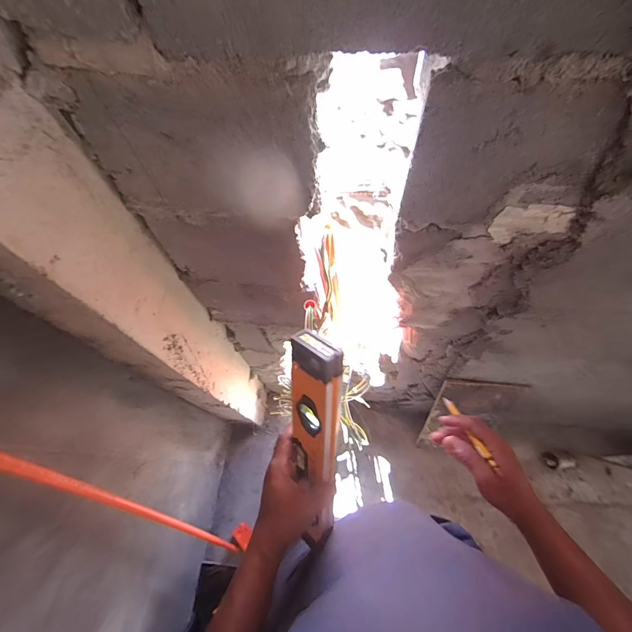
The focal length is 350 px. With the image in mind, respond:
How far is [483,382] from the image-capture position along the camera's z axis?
39.79 inches

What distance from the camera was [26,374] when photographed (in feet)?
1.754

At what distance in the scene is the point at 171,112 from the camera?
36.6cm

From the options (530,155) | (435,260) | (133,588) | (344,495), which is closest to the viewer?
(530,155)

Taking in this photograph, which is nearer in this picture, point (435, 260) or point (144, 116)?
point (144, 116)

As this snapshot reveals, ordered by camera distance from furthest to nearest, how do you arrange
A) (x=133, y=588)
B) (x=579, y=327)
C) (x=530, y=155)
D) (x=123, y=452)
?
(x=133, y=588) > (x=123, y=452) > (x=579, y=327) > (x=530, y=155)

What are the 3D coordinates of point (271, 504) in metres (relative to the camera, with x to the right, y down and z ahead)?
(-0.055, 0.233, 0.432)

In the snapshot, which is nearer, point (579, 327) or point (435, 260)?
point (435, 260)

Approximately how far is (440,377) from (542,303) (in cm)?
50.9

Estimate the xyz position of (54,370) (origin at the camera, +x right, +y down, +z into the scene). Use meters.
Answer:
(-0.435, 0.091, 0.583)

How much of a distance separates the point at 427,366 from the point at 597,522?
102.8 cm

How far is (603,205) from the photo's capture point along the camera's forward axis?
387 mm

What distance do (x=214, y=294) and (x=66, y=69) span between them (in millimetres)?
460

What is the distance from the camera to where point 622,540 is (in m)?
1.305

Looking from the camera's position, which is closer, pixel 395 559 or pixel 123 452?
pixel 395 559

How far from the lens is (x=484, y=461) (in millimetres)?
456

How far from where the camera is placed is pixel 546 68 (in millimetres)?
290

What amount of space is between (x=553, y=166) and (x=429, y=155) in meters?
0.129

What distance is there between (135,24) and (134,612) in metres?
1.246

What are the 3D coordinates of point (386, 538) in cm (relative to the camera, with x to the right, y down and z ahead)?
(8.6, 27.1, 42.6)

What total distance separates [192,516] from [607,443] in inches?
69.01

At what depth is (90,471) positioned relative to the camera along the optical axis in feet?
2.280

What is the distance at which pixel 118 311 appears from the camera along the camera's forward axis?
0.528 metres
